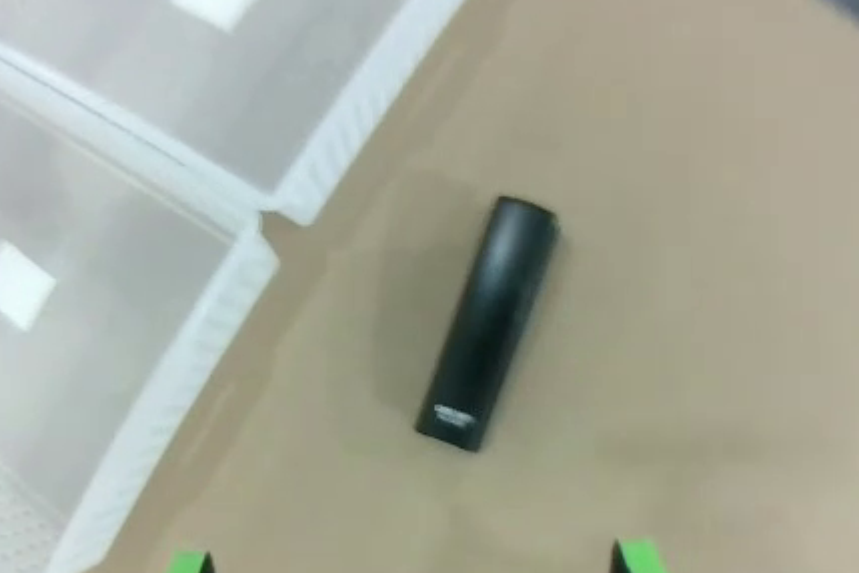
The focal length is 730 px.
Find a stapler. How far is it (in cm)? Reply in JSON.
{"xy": [487, 323], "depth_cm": 30.5}
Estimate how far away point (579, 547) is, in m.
0.340
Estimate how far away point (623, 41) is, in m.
0.357
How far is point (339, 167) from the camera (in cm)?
35.2
